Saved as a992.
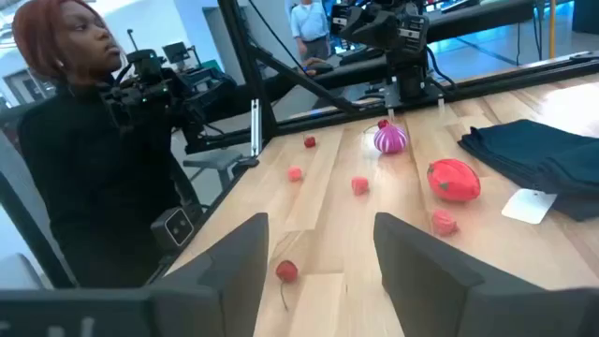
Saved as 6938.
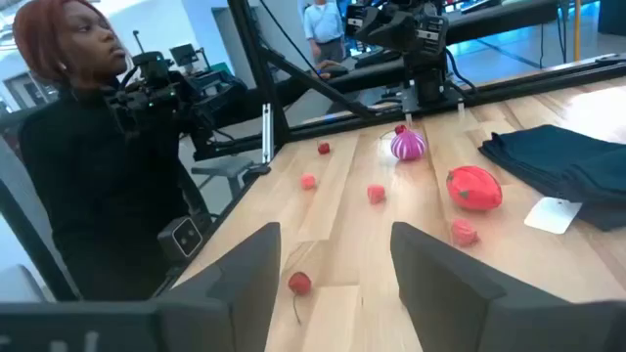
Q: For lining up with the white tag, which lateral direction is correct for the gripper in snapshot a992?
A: right
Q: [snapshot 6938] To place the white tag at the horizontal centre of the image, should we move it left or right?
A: left
